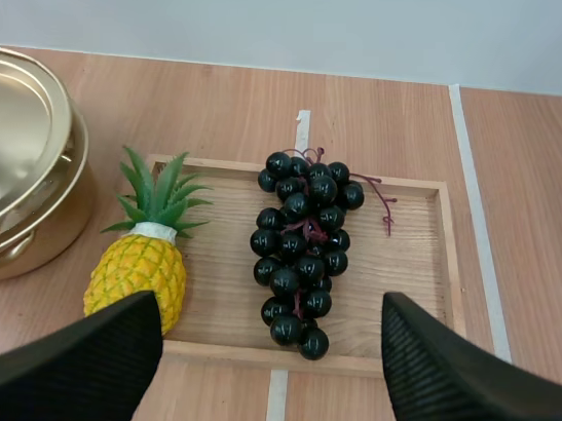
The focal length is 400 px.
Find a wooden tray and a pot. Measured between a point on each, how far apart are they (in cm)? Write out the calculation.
Wooden tray: pixel (221, 328), depth ≈ 28.7 cm
Pot: pixel (40, 191), depth ≈ 26.4 cm
Gap across the image ≈ 15.2 cm
Depth gap = 28.7 − 26.4 = 2.3 cm
Total distance = √(gap across the image² + depth gap²) = √(15.2² + 2.3²) = 15.4 cm
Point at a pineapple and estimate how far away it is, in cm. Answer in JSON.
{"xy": [143, 261], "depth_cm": 25.1}
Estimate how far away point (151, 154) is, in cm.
34.4
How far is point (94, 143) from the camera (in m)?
0.377
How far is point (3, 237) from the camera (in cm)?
24.6
